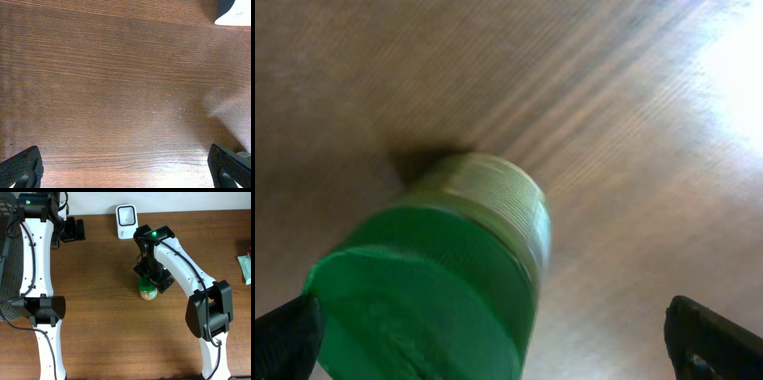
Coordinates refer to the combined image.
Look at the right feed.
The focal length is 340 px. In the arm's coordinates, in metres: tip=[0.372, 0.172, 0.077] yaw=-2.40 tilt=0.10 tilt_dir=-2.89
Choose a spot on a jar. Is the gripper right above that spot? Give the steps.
Jar: pixel (431, 277)
Where the gripper would land: (488, 314)
Gap right in the picture ≈ -0.015 m
Gap up in the picture ≈ 0.014 m
Picture right, in the arm's axes = (cos(yaw), sin(yaw)) = (cos(-2.40), sin(-2.40)) = (-0.737, -0.675)
Picture up, in the arm's axes = (-sin(yaw), cos(yaw)) = (0.675, -0.737)
Move = gap right × picture right + gap up × picture up = -0.015 × (-0.737, -0.675) + 0.014 × (0.675, -0.737) = (0.021, 0.000) m
Goal = tip + move = (0.372, 0.172) + (0.021, 0.000) = (0.393, 0.172) m
Distance to move = √(0.021² + 0.000²) = 0.021 m
Lined up (within 0.02 m)? 0.021 ≥ 0.02, so no
